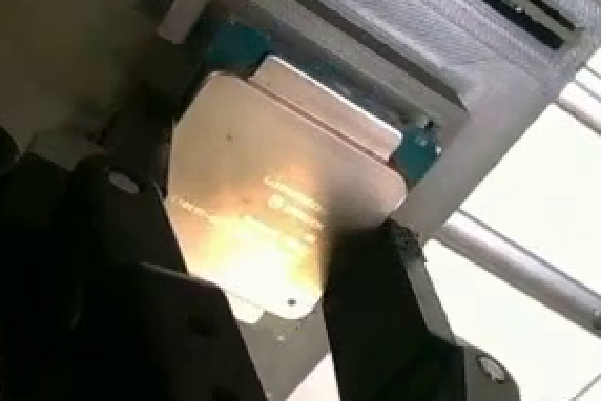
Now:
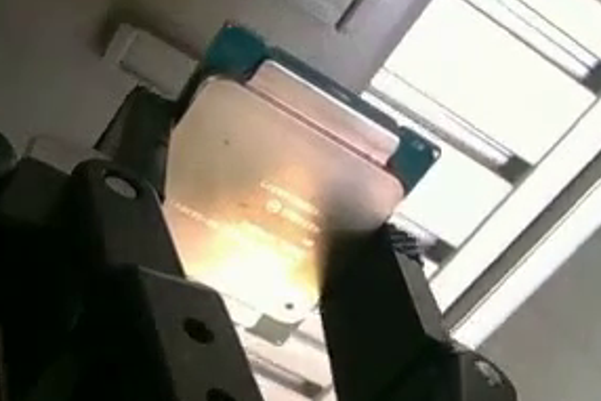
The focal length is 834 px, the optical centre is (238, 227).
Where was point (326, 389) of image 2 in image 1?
out of view
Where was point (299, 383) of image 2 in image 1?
out of view
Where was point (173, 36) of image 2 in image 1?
hidden
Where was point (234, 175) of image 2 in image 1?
moved
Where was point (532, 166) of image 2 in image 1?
out of view
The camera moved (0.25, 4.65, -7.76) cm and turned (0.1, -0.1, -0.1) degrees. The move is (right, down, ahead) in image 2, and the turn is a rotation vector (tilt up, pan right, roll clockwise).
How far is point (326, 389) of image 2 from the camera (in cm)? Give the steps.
Match in image 1: out of view, so can't triangulate
Estimated depth ≈ 33.3 cm
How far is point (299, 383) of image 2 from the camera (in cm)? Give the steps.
Match in image 1: out of view, so can't triangulate
Estimated depth ≈ 33.4 cm
